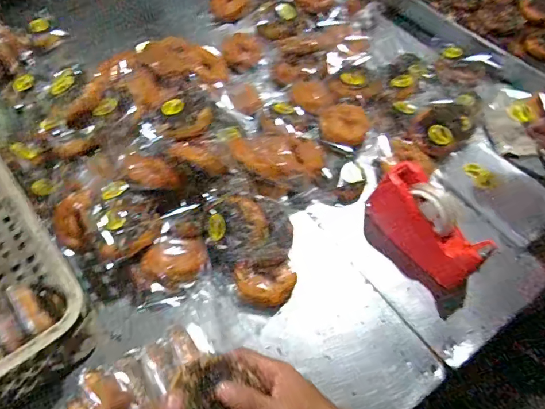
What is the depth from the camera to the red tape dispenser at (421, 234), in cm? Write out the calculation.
Edges: (382, 178), (473, 272)
Physical size across the view: about 21.6 cm
Size in pixels = sqrt((473 - 382)^2 + (272 - 178)^2) = 131 px
Focal length: about 420 px
Depth = focal length * physical size / size in pixels = 420 * 21.6 / 131 = 69.3 cm
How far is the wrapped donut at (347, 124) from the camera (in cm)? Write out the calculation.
Edges: (318, 124), (370, 124)
Physical size across the view: about 10.0 cm
Size in pixels = 370 - 318 = 52 px
Depth = focal length * physical size / size in pixels = 420 * 10.0 / 52 = 80.8 cm
